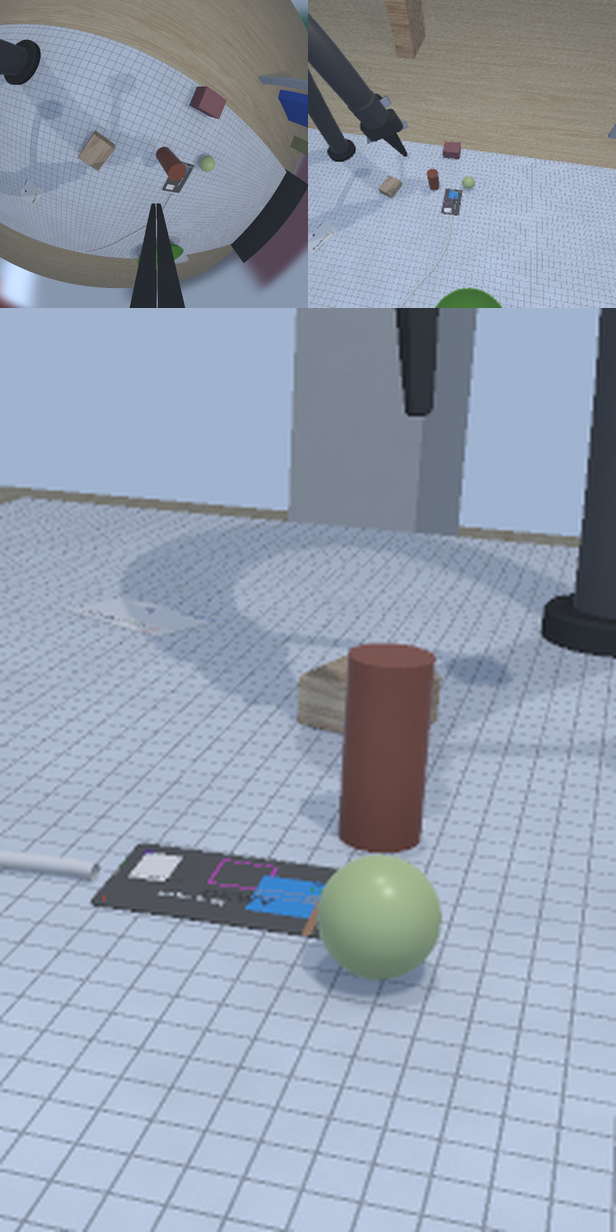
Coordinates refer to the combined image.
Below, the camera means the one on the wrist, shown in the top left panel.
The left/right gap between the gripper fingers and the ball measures 12 cm to the right.
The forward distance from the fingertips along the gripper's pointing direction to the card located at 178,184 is 18 cm.
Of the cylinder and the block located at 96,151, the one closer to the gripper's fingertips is the cylinder.
